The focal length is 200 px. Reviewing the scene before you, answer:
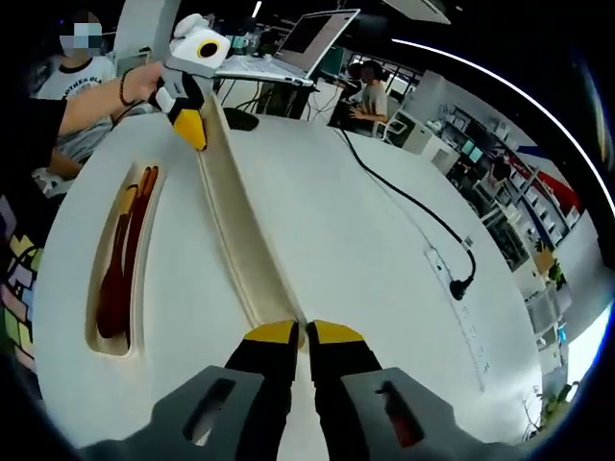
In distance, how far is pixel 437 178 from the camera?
0.67 m

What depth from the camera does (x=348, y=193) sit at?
332 mm

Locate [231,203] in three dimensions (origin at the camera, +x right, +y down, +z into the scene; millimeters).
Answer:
(-62, -22, 162)

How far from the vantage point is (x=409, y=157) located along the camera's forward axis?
67.0cm

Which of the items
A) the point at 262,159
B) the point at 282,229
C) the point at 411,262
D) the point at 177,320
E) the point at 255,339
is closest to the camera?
the point at 255,339

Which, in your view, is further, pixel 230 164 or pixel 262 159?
pixel 262 159

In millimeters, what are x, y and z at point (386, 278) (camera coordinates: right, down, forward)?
(103, 61, 238)

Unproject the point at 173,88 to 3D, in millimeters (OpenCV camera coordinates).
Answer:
(-147, -157, 149)

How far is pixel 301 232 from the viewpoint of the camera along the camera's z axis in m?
0.24

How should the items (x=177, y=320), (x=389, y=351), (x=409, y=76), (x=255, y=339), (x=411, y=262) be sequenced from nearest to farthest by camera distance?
(x=255, y=339)
(x=177, y=320)
(x=389, y=351)
(x=411, y=262)
(x=409, y=76)

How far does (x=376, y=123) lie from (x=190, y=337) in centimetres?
224.5

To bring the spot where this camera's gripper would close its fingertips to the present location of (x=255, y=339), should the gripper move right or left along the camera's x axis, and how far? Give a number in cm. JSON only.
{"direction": "left", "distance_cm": 3.4}

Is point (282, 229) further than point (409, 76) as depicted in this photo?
No

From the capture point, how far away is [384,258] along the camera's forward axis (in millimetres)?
260

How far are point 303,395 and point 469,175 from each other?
4.15 metres

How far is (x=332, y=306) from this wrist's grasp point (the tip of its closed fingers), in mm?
67

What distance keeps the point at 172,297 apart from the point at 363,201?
0.31 meters

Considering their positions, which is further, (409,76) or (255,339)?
(409,76)

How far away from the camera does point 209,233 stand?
195 mm

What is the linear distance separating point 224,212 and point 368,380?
0.16 m

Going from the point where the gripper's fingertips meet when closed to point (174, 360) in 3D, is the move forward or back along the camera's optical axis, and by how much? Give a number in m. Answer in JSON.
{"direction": "back", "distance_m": 0.019}

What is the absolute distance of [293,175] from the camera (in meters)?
0.31

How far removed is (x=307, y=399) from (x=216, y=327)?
9.6 cm

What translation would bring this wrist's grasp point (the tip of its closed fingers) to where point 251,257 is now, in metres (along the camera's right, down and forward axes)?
(-0.052, -0.034, 0.020)

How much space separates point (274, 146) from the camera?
357 mm

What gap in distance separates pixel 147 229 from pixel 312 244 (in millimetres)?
189

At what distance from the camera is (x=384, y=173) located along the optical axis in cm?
45.5
